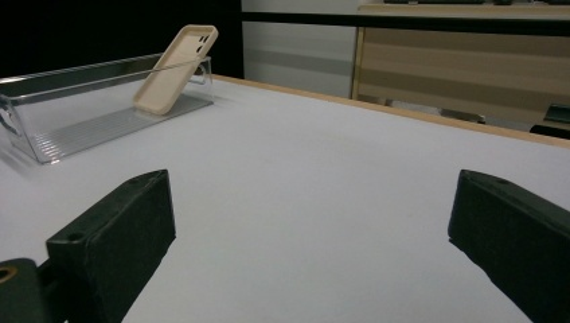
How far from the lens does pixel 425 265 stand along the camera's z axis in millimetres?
190

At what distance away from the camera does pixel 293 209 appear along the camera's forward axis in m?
0.24

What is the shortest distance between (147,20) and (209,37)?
0.97 meters

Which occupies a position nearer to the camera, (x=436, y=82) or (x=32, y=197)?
(x=32, y=197)

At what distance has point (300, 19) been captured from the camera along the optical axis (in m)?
1.23

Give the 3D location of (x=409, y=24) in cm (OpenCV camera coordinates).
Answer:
(43.4, -47.3, 100.9)

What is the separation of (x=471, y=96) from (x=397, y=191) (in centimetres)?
128.2

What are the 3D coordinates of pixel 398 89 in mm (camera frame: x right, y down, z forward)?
(563, -353, 1437)

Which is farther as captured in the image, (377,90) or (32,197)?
(377,90)

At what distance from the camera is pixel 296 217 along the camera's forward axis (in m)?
0.23

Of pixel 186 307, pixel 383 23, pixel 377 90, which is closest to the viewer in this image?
pixel 186 307

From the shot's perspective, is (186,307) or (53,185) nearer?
(186,307)

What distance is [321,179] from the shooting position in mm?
282

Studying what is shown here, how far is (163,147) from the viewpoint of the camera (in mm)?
347

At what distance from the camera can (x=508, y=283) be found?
73mm

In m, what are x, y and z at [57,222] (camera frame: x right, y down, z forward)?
(-0.181, 0.049, 0.231)

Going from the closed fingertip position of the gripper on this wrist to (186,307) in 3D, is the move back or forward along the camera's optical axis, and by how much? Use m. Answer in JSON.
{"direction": "forward", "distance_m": 0.055}

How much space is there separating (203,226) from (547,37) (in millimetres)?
1389

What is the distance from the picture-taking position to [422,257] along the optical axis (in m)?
0.20

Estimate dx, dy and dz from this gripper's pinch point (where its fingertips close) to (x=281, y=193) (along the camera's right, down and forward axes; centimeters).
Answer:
(-1.1, 2.2, 15.1)

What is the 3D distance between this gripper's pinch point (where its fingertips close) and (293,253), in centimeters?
10.6

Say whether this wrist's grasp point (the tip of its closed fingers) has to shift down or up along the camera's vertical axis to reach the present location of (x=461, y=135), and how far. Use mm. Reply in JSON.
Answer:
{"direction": "up", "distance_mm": 39}

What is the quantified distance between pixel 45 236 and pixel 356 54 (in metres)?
1.48

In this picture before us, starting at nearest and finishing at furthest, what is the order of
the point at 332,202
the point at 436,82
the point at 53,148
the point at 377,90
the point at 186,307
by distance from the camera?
the point at 186,307 → the point at 332,202 → the point at 53,148 → the point at 436,82 → the point at 377,90

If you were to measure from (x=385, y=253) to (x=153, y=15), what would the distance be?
1.39 meters

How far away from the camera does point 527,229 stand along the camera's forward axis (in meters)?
0.07

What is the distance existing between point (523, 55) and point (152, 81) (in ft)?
4.38
